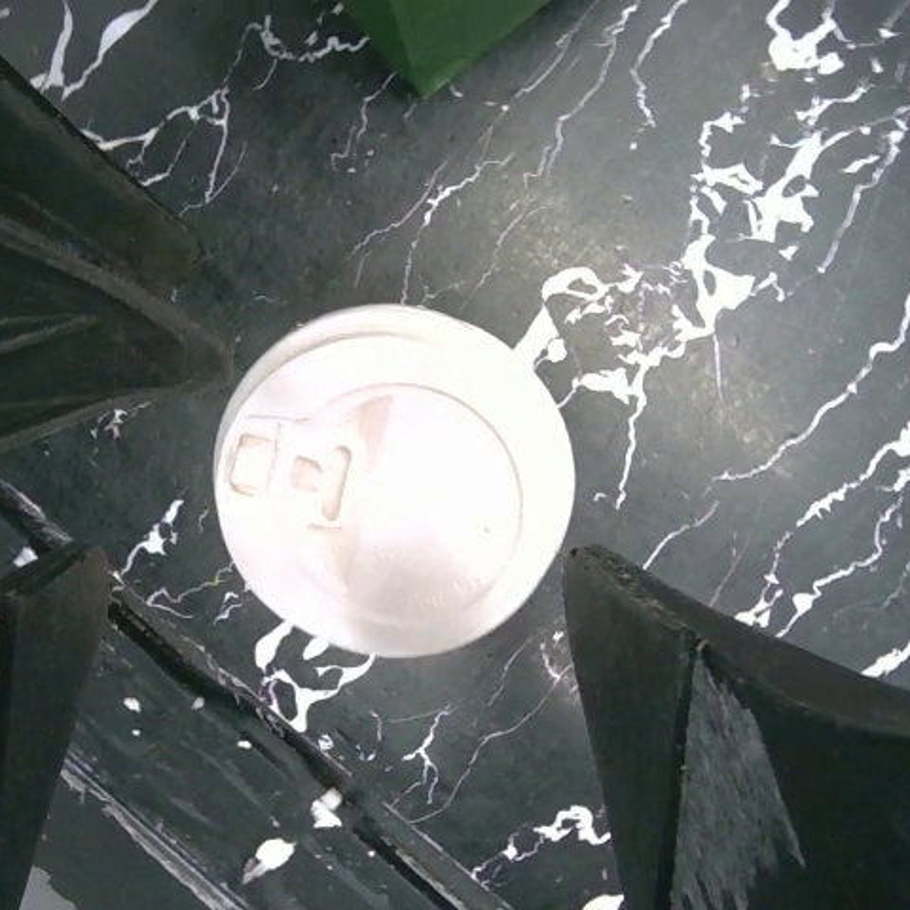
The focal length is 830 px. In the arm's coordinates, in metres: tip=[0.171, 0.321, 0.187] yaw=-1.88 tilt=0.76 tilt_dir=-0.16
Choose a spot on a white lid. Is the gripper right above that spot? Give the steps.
White lid: at (391, 444)
Where the gripper would land: (372, 502)
Error right in the image: about 0.005 m
Error up in the image: about 0.015 m
Image right, in the arm's axes = (cos(yaw), sin(yaw)) = (cos(-1.88), sin(-1.88)) = (-0.304, -0.953)
Image up, in the arm's axes = (-sin(yaw), cos(yaw)) = (0.953, -0.304)
Move = error right * image right + error up * image up = 0.005 * (-0.304, -0.953) + 0.015 * (0.953, -0.304) = (0.013, -0.009) m
Goal = tip + move = (0.171, 0.321) + (0.013, -0.009) = (0.184, 0.312) m
Length of the move = sqrt(0.013^2 + (-0.009)^2) = 0.016 m
Lined up (within 0.02 m)? 0.016 < 0.02, so yes
